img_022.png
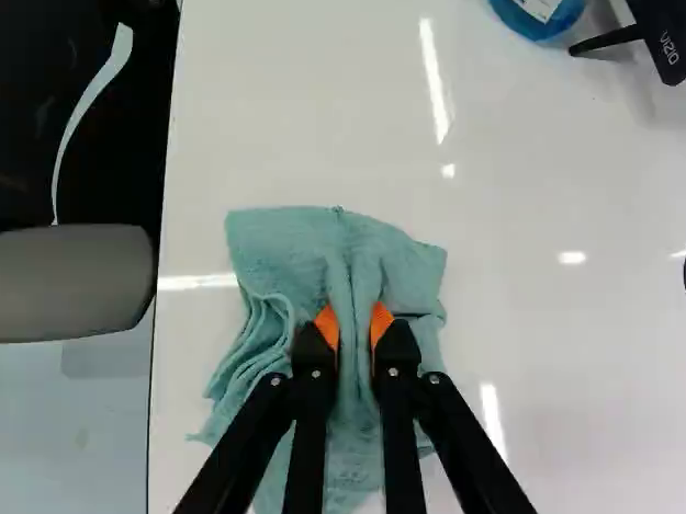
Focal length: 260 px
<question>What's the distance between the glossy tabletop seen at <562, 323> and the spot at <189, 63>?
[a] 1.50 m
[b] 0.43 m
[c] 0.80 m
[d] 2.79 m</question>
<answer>b</answer>
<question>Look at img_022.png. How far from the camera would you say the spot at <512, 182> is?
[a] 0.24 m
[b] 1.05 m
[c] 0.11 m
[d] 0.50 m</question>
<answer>a</answer>
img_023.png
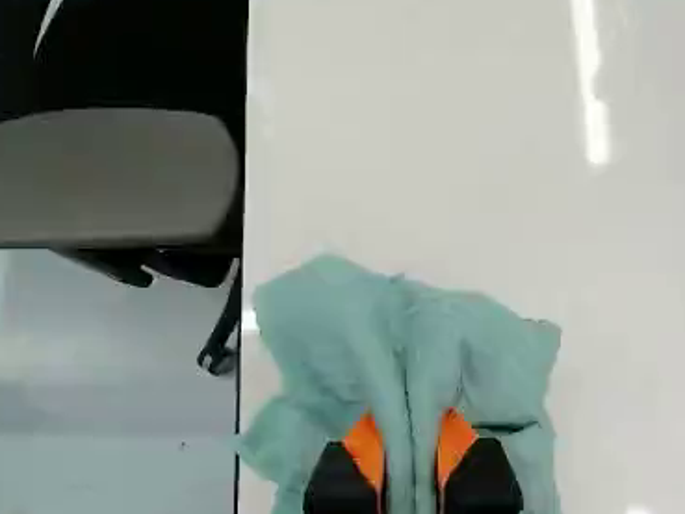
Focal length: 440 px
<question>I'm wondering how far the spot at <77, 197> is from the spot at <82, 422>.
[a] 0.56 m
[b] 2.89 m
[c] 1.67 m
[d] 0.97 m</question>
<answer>d</answer>
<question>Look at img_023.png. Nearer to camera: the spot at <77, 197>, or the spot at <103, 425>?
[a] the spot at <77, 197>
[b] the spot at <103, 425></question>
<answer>a</answer>
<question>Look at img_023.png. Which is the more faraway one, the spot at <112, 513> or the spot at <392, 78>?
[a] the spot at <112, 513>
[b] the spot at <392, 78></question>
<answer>a</answer>
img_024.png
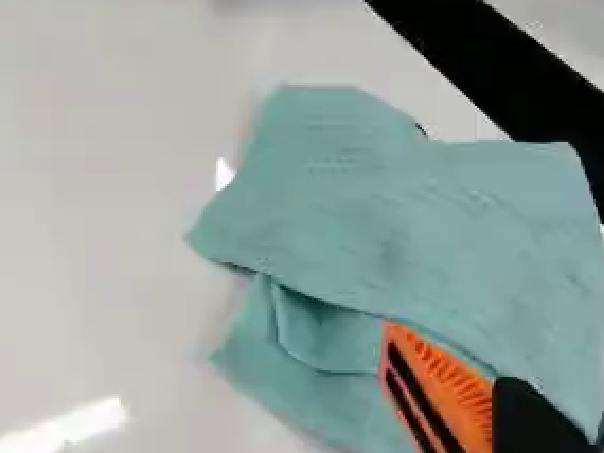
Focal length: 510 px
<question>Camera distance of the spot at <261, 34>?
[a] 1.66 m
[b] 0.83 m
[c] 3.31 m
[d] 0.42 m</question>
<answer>d</answer>
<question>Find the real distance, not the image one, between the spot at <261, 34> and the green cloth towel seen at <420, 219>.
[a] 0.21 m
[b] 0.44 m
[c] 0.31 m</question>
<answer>a</answer>
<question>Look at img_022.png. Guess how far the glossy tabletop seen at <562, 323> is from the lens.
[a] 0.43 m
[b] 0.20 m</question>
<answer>b</answer>
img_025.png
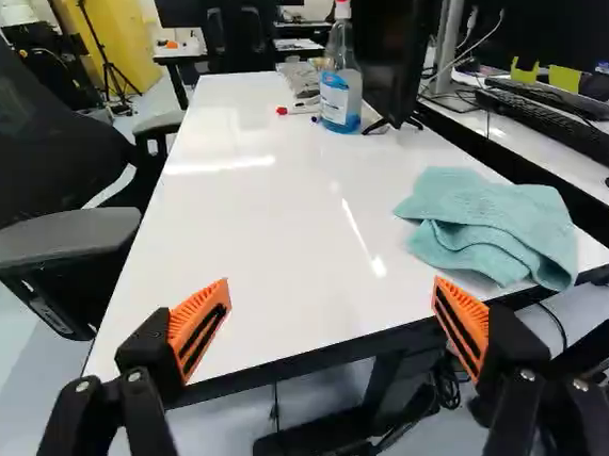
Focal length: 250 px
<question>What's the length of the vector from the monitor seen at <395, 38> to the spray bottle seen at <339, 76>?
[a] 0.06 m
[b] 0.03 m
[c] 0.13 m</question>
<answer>c</answer>
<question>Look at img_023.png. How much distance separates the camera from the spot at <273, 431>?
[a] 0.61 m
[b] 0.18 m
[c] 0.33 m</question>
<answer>b</answer>
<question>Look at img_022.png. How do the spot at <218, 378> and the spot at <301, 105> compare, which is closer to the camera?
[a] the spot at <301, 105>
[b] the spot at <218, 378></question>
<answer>b</answer>
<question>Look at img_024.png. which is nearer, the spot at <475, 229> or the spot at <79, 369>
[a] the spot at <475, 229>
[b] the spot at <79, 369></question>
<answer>b</answer>
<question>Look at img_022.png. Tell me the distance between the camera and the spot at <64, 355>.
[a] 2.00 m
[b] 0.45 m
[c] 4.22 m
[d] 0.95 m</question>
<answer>d</answer>
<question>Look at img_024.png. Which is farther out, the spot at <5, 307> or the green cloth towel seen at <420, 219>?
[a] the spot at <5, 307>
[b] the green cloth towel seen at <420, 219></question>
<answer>b</answer>
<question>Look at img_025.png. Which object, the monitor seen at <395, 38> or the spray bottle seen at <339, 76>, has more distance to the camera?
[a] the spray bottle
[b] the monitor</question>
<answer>a</answer>
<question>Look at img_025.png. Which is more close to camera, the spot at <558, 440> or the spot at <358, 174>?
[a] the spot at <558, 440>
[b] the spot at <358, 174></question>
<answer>a</answer>
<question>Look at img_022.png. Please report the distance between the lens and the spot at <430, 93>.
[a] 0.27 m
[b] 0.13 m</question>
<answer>a</answer>
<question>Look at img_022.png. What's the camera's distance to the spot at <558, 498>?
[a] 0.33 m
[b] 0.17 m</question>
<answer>b</answer>
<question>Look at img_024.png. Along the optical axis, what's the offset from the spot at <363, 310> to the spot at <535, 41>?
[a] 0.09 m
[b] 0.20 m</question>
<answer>b</answer>
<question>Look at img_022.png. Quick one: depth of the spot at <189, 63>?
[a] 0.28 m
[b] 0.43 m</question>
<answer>a</answer>
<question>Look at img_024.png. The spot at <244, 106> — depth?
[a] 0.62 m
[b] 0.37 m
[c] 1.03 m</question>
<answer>b</answer>
